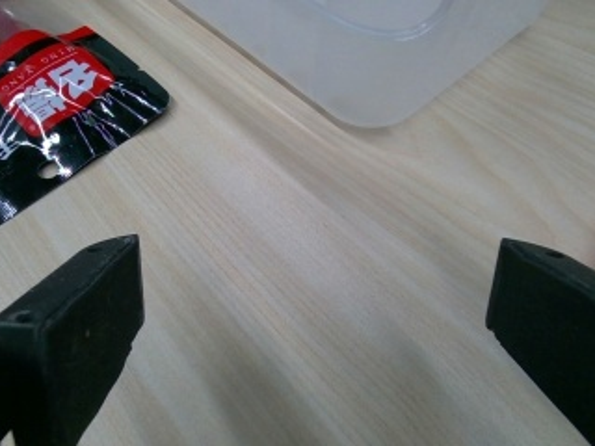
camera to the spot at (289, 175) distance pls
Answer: Approx. 0.158 m.
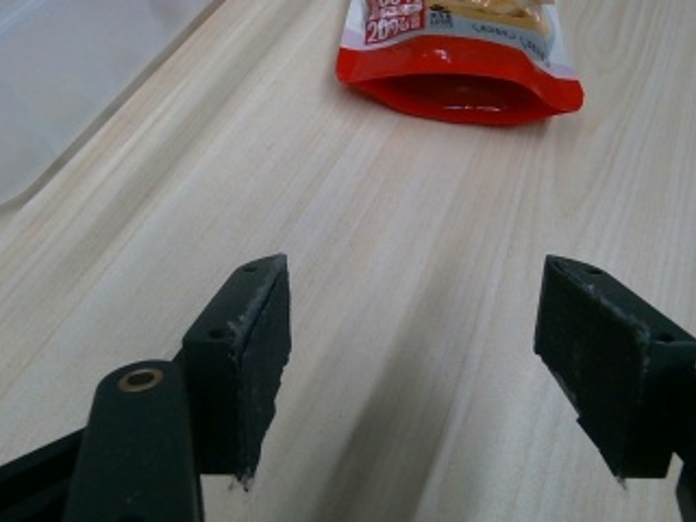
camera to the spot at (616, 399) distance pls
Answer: Approx. 0.073 m.
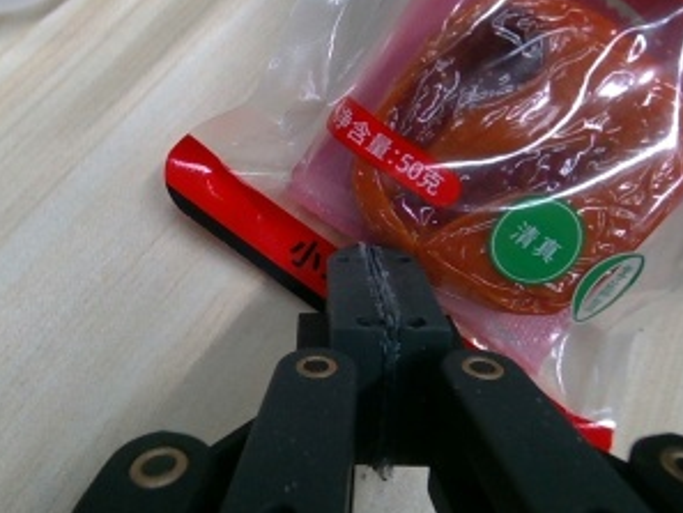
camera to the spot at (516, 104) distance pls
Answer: Approx. 0.102 m.
